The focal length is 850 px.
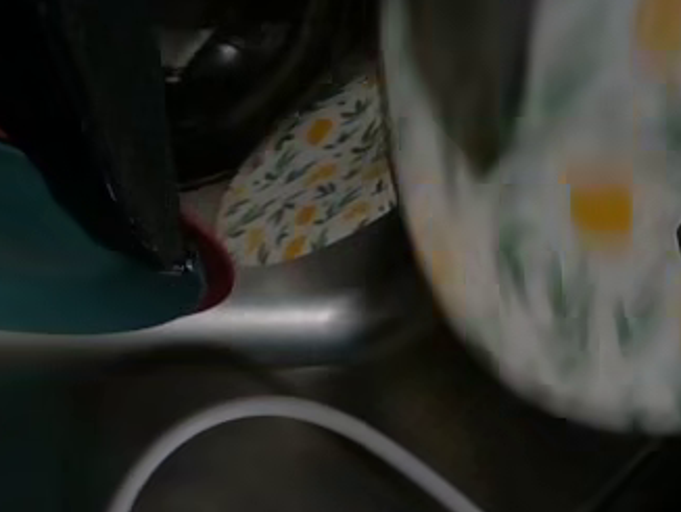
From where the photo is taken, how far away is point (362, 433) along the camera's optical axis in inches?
14.02

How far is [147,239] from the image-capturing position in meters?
0.097

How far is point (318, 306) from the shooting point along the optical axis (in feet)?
1.372

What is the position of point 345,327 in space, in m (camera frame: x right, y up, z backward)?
(0.003, -0.036, -0.422)

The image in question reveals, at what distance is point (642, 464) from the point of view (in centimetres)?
36.0

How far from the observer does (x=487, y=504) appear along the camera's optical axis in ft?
1.211

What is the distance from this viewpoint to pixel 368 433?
1.169 feet

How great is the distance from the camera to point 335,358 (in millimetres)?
414

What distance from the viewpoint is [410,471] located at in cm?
34.9

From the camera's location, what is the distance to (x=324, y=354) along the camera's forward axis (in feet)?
1.359

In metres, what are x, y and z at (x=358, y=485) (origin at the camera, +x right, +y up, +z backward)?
(0.008, -0.101, -0.364)

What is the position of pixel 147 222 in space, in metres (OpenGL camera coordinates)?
(-0.021, 0.004, -0.096)
